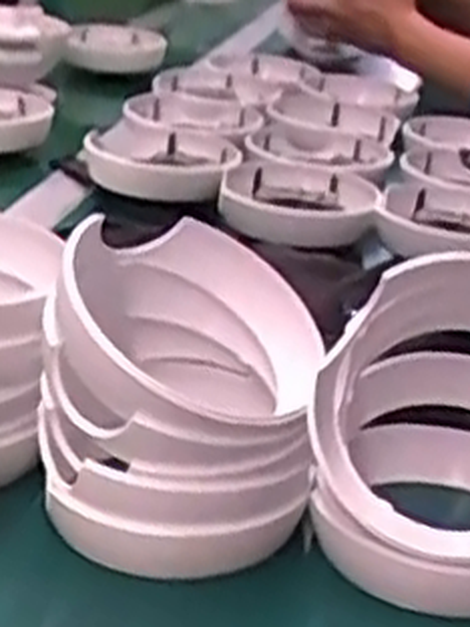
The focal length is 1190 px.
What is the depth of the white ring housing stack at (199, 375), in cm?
49.9
